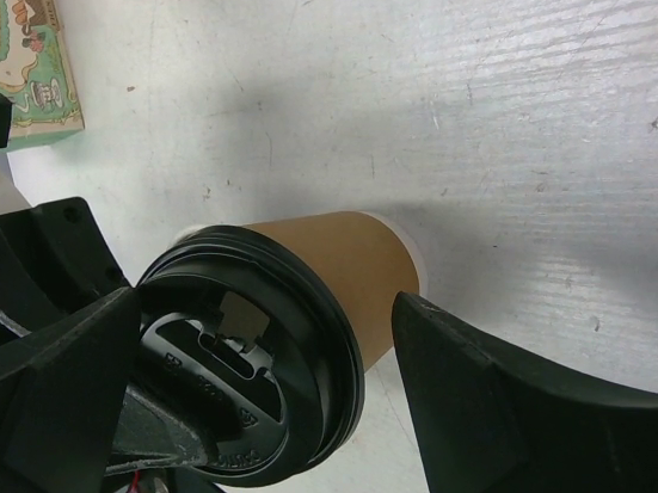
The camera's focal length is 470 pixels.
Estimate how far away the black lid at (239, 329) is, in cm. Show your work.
True size ~ 8.2 cm
Endpoints: (191, 237), (310, 465)
Size in the image = sqrt((310 - 191)**2 + (465 - 237)**2) = 257 px
Depth = focal length * true size / size in the image = 470 * 8.2 / 257 = 15.0 cm
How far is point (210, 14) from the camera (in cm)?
27.0
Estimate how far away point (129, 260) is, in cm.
43.6
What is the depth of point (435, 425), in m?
0.112
